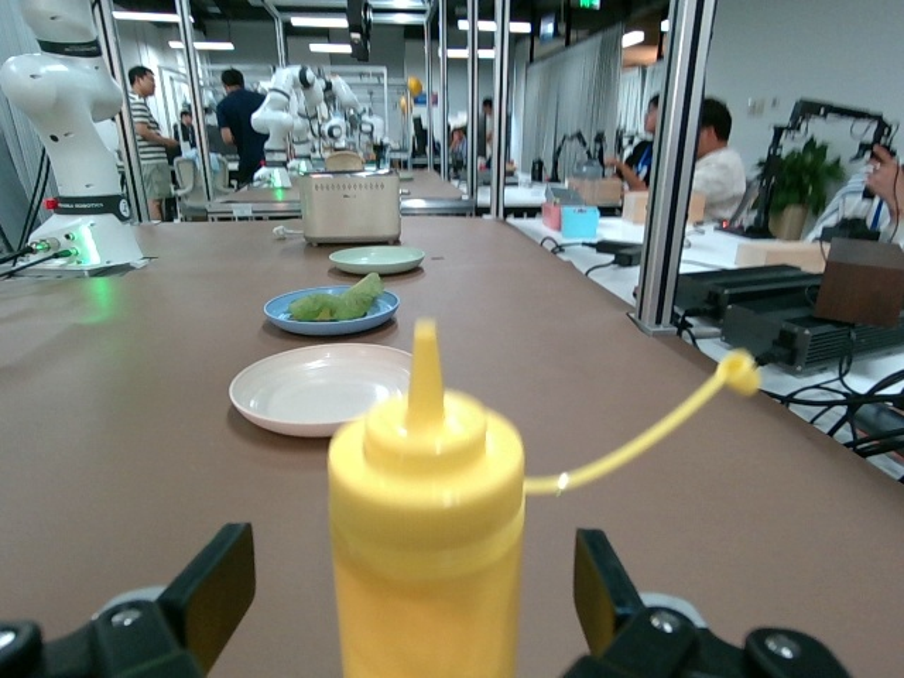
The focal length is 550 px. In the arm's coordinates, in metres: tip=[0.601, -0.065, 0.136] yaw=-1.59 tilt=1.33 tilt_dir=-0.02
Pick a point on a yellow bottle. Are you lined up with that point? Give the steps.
Yellow bottle: at (428, 469)
Spot straight below the gripper: (419, 540)
Offset right in the image ≈ 0.004 m
Offset up in the image ≈ -0.007 m (as if seen from straight overhead; perspective puts the point's pixel above the landing spot)
Image right, in the arm's axes = (cos(yaw), sin(yaw)) = (cos(-1.59), sin(-1.59)) = (-0.019, -1.000)
Image up, in the arm's axes = (-sin(yaw), cos(yaw)) = (1.000, -0.019)
Move = offset right * image right + offset up * image up = 0.004 * (-0.019, -1.000) + (-0.007) * (1.000, -0.019) = (-0.007, -0.004) m
New position = tip + move = (0.601, -0.065) + (-0.007, -0.004) = (0.594, -0.069) m
Distance to move = sqrt((-0.007)^2 + (-0.004)^2) = 0.008 m
Lined up (within 0.02 m)? 0.008 < 0.02, so yes
